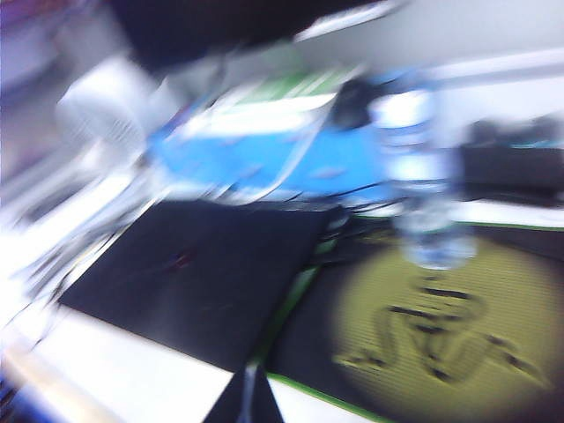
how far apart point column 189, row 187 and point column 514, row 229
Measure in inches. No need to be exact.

22 inches

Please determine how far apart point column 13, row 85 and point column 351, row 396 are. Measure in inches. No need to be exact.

40 inches

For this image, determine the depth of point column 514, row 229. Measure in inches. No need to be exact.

17 inches

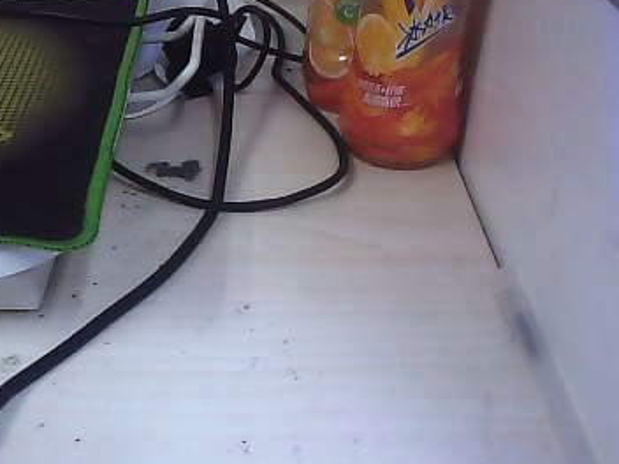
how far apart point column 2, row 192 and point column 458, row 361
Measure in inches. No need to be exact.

7 inches

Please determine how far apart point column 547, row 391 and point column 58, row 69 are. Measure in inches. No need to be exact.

10 inches

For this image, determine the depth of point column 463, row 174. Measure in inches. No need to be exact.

18 inches

